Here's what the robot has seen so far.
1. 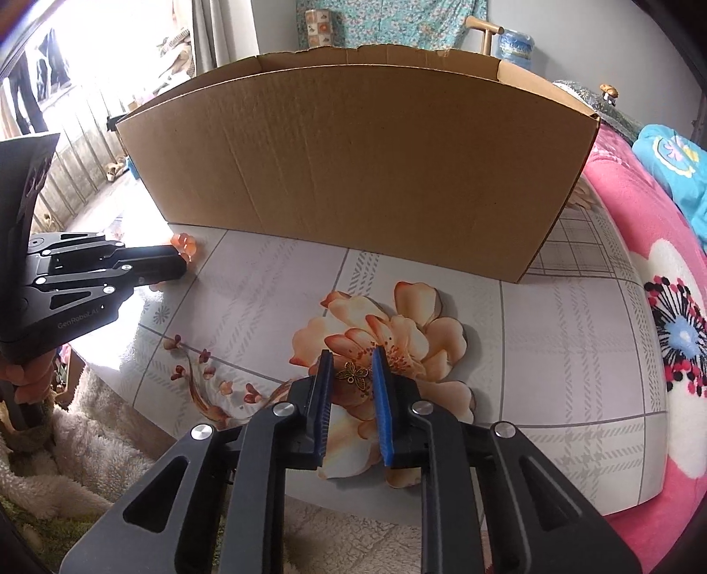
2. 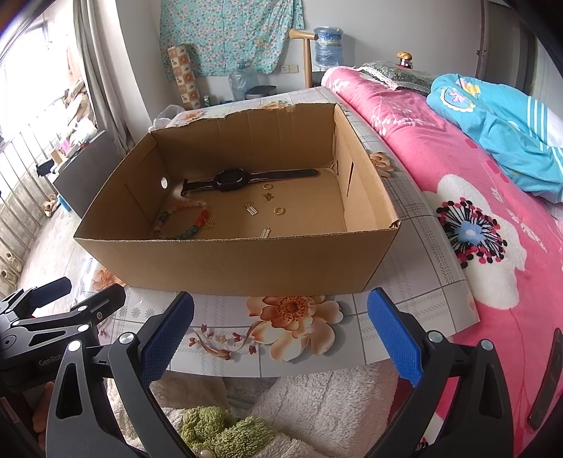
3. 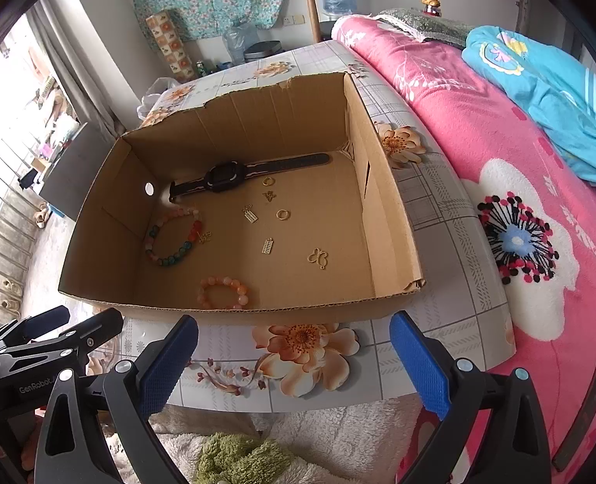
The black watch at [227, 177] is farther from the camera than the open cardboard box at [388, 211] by 15.0 cm.
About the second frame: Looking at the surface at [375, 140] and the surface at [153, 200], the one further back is the surface at [375, 140].
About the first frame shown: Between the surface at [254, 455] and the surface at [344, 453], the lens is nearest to the surface at [254, 455].
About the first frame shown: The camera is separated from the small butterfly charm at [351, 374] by 12.6 cm.
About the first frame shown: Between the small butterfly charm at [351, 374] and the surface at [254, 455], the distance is 7.4 cm.
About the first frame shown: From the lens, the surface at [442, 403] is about 11.5 cm away.
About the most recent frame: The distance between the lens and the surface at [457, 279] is 18.6 cm.
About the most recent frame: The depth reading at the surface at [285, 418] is 26.3 cm.
